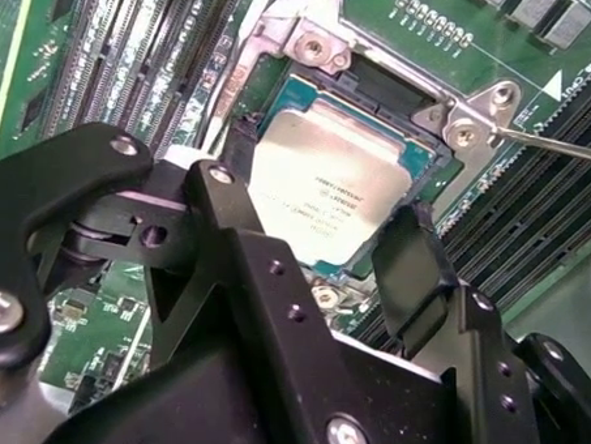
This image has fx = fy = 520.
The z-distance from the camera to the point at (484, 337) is 10.1cm.
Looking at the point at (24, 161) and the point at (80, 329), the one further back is the point at (80, 329).
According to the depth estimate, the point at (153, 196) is 10.2cm from the camera.
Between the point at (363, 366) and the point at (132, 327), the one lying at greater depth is the point at (132, 327).
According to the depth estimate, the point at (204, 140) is 14.3cm from the camera.
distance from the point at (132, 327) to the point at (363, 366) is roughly 13.0cm
